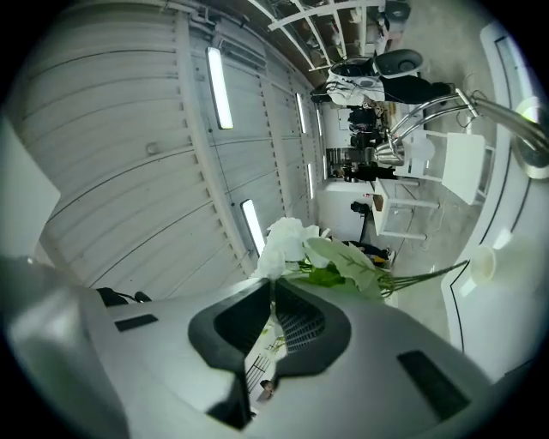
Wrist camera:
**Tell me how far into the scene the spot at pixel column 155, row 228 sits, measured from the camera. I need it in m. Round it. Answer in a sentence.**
Along the camera's viewing axis, the spot at pixel column 155, row 228 is 1.10 m out.

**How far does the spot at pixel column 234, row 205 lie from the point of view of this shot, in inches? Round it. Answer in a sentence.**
The camera is separated from the spot at pixel column 234, row 205 by 82 in.

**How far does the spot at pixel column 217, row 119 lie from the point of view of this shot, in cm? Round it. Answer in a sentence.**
From where the picture was taken, the spot at pixel column 217, row 119 is about 123 cm away.

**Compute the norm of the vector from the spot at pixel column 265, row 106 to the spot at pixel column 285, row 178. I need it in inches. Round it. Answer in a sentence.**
Measured in 3D, the distance from the spot at pixel column 265, row 106 to the spot at pixel column 285, row 178 is 71 in.

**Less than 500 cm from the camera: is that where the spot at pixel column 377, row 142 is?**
yes

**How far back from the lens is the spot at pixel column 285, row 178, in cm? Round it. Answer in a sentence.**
From the viewpoint of this photo, the spot at pixel column 285, row 178 is 335 cm away.

